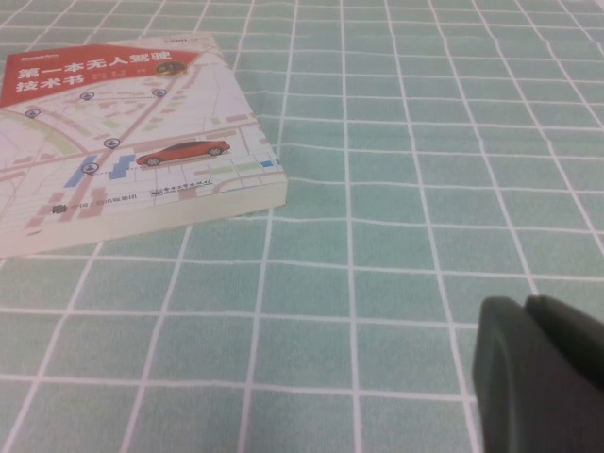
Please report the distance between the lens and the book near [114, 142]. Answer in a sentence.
The camera sees the book near [114, 142] at a depth of 37.5 cm.
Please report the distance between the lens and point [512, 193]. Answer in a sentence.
The camera sees point [512, 193] at a depth of 36.3 cm.
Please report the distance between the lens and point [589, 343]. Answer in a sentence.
The camera sees point [589, 343] at a depth of 8.8 cm.
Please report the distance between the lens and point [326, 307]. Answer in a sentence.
The camera sees point [326, 307] at a depth of 28.9 cm.
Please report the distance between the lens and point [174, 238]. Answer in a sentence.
The camera sees point [174, 238] at a depth of 32.7 cm.
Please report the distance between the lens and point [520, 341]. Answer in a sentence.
The camera sees point [520, 341] at a depth of 8.7 cm.
